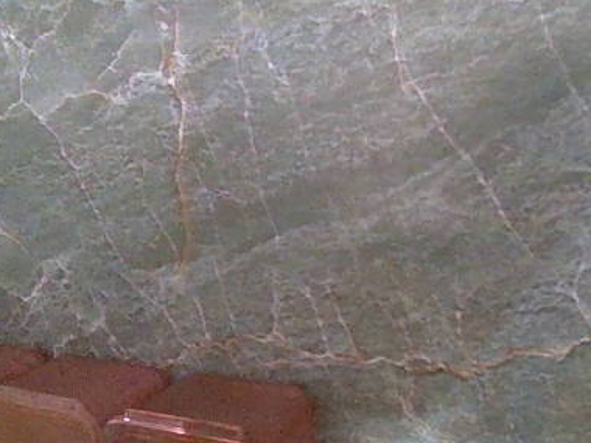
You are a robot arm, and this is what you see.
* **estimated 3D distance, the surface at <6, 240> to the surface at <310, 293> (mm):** 65
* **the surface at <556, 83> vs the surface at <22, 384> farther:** surface at <22, 384>
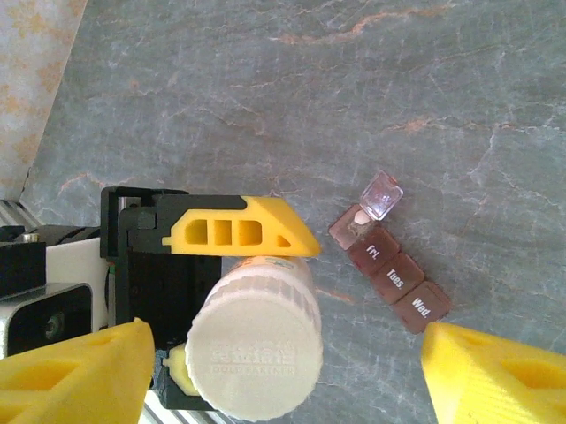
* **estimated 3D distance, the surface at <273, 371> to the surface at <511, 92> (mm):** 283
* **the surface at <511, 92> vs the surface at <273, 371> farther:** surface at <511, 92>
